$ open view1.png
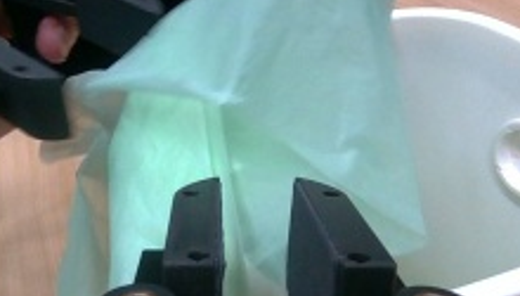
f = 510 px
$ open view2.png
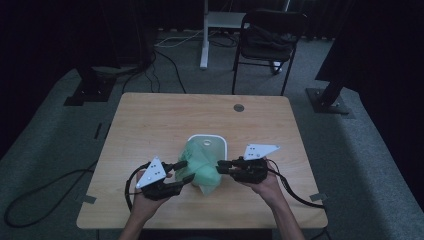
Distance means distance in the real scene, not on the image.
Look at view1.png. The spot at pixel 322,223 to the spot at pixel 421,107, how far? Around 145 mm.
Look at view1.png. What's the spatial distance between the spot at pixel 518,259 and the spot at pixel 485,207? Around 22 mm.
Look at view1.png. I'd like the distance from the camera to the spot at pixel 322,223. Around 88 mm.
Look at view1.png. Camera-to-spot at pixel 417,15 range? Around 204 mm.
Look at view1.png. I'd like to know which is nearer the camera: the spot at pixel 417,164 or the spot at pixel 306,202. The spot at pixel 306,202.
